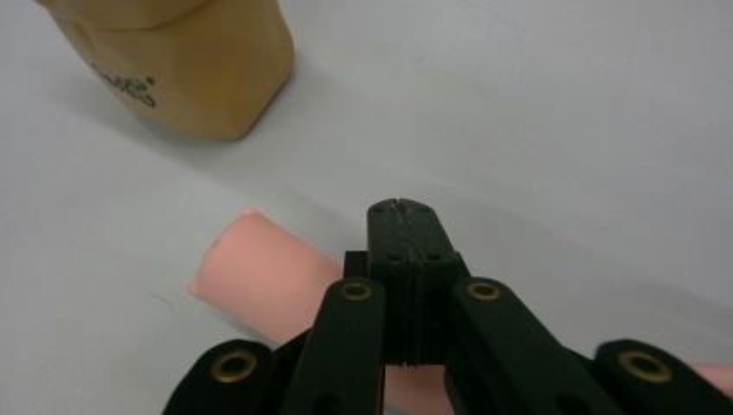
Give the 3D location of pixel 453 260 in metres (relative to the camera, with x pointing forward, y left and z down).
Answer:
(0.078, -0.018, 0.011)

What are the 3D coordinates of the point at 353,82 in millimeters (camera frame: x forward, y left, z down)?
(170, 6, -57)

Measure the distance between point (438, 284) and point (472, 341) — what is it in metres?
0.017

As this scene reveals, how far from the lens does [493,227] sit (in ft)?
0.440

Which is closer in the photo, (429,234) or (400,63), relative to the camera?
(429,234)

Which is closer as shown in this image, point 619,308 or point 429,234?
point 429,234

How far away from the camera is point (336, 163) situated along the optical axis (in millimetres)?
151

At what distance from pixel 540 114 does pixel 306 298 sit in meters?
0.122

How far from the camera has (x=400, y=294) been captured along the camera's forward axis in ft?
0.256

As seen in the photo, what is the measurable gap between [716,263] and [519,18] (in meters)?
0.130

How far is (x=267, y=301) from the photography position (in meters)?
0.099

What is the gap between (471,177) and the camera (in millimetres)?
144

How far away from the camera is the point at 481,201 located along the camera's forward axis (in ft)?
0.456

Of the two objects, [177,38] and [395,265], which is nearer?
[395,265]

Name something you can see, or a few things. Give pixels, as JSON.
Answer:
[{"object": "pink hairbrush", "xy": [260, 279]}]

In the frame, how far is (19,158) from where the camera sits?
166 mm

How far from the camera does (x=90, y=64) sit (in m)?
0.132
